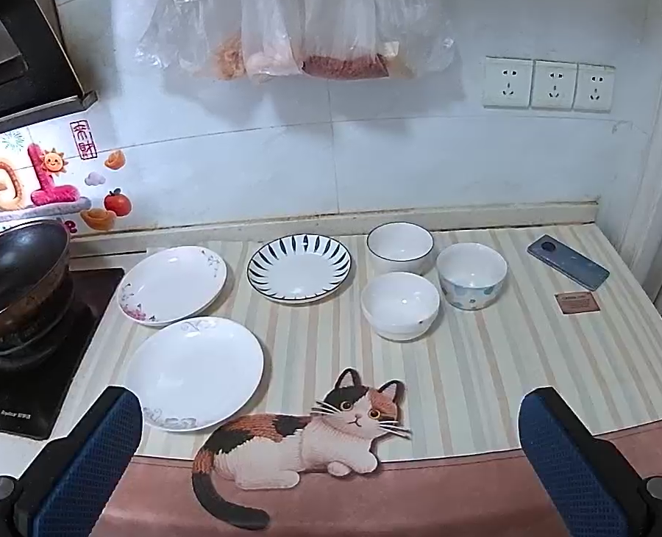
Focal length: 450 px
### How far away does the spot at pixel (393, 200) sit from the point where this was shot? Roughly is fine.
Approx. 845 millimetres.

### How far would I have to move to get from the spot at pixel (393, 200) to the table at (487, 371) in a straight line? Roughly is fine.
Approx. 379 millimetres.

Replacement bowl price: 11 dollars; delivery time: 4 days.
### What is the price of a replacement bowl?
11 dollars

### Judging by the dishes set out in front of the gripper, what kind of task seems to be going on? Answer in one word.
Tidying

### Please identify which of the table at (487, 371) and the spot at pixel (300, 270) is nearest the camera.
The table at (487, 371).

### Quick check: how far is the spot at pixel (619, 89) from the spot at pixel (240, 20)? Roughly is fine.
Approx. 676 millimetres.

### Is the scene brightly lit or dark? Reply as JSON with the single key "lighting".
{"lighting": "bright"}

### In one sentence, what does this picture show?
A kitchen counter with a striped cover holds white plates, bowls, a phone and a small brown card, with a calico cat design at the front and two gripper fingers at the bottom edges.

